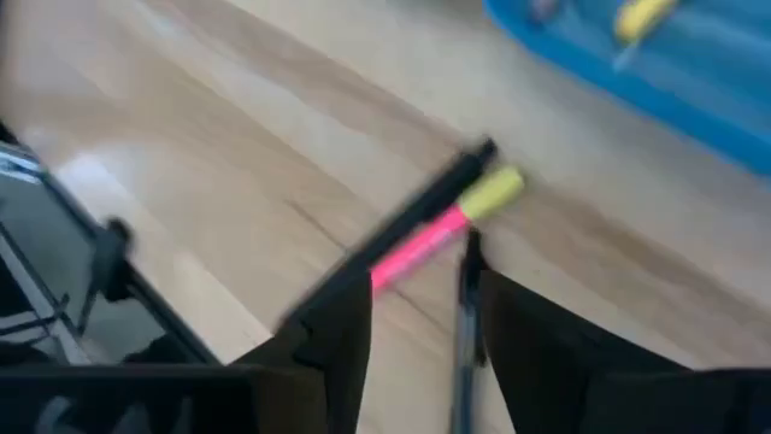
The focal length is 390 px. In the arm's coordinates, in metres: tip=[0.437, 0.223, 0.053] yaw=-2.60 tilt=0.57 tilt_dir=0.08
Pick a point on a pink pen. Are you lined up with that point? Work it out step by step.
Pink pen: pixel (415, 241)
Going straight down, the gripper lands at: (480, 253)
Gap right in the picture ≈ -0.027 m
Gap up in the picture ≈ 0.002 m
Picture right, in the arm's axes = (cos(yaw), sin(yaw)) = (cos(-2.60), sin(-2.60)) = (-0.857, -0.516)
Picture up, in the arm's axes = (-sin(yaw), cos(yaw)) = (0.516, -0.857)
Move = gap right × picture right + gap up × picture up = -0.027 × (-0.857, -0.516) + 0.002 × (0.516, -0.857) = (0.024, 0.012) m
New position = tip + move = (0.437, 0.223) + (0.024, 0.012) = (0.461, 0.235) m
Distance to move = √(0.024² + 0.012²) = 0.027 m
Lined up (within 0.02 m)? 0.027 ≥ 0.02, so no
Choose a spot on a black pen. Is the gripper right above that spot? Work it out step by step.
Black pen: pixel (464, 350)
Going straight down, the gripper lands at: (480, 253)
Gap right in the picture ≈ -0.005 m
Gap up in the picture ≈ -0.041 m
Picture right, in the arm's axes = (cos(yaw), sin(yaw)) = (cos(-2.60), sin(-2.60)) = (-0.857, -0.516)
Picture up, in the arm's axes = (-sin(yaw), cos(yaw)) = (0.516, -0.857)
Move = gap right × picture right + gap up × picture up = -0.005 × (-0.857, -0.516) + (-0.041) × (0.516, -0.857) = (-0.017, 0.038) m
New position = tip + move = (0.437, 0.223) + (-0.017, 0.038) = (0.420, 0.261) m
Distance to move = √((-0.017)² + 0.038²) = 0.042 m
Lined up (within 0.02 m)? 0.042 ≥ 0.02, so no
